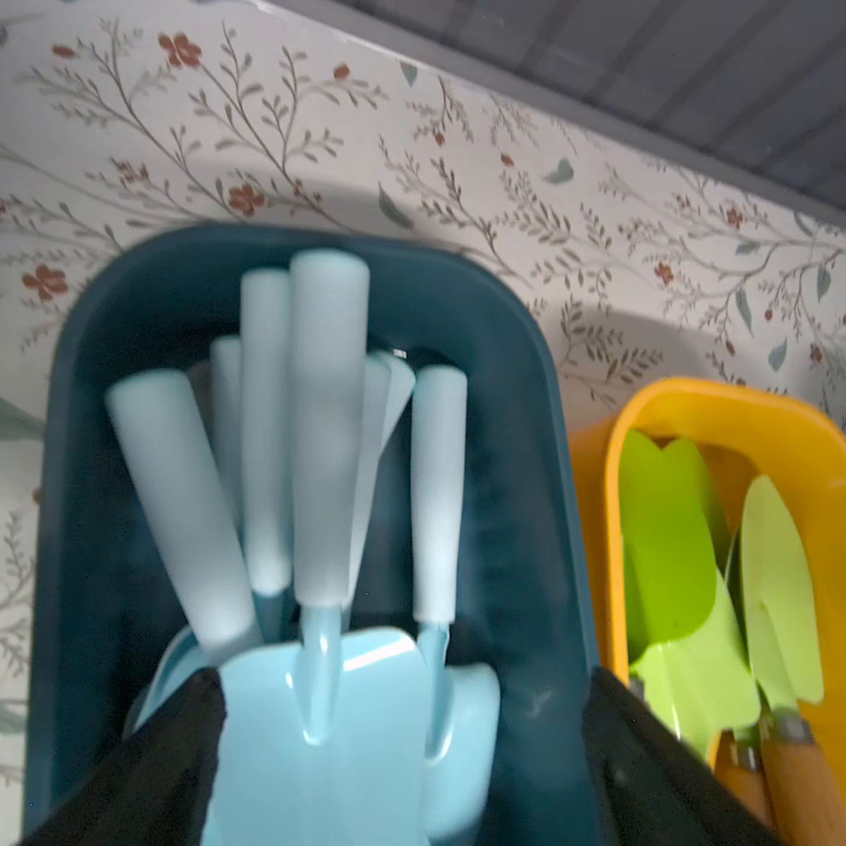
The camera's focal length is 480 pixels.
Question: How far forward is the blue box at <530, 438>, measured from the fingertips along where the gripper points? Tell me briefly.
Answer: 4.1 inches from the fingertips.

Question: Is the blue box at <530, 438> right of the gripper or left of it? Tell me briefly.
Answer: It's right for the blue box at <530, 438>.

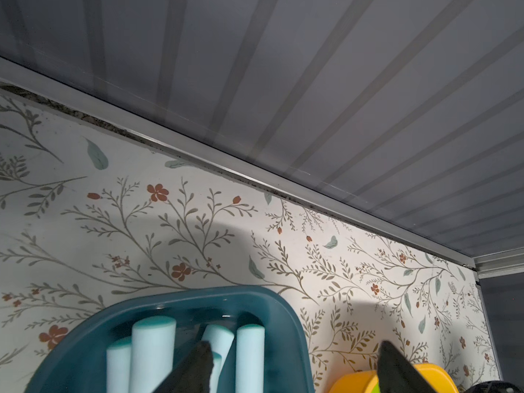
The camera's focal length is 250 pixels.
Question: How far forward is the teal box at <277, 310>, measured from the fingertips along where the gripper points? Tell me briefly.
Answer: 3.4 inches from the fingertips.

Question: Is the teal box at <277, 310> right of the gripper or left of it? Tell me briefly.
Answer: It's left for the teal box at <277, 310>.

